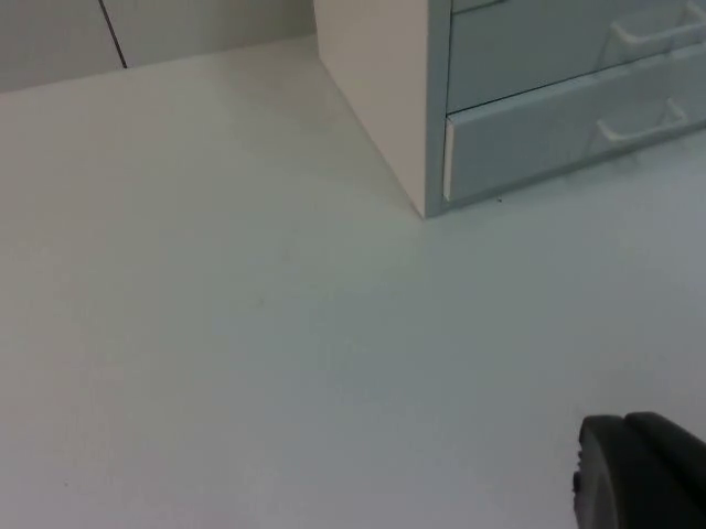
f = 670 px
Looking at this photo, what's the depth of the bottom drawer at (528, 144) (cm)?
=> 51.9 cm from the camera.
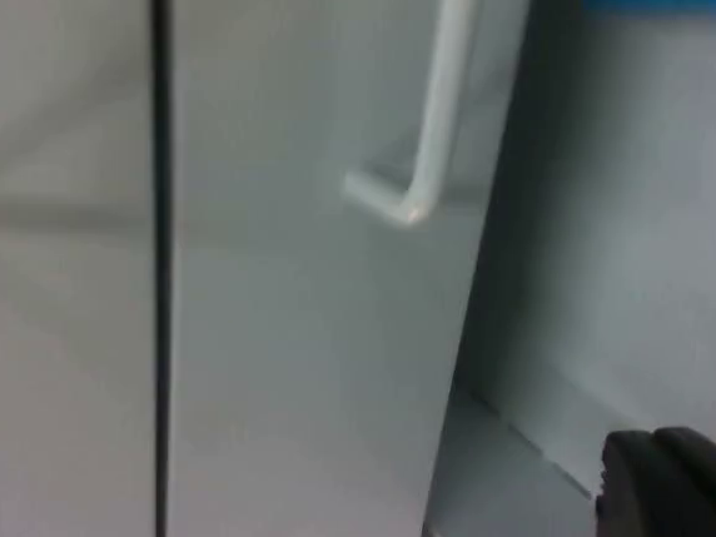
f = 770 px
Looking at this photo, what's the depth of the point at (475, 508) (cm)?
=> 25.7 cm from the camera.
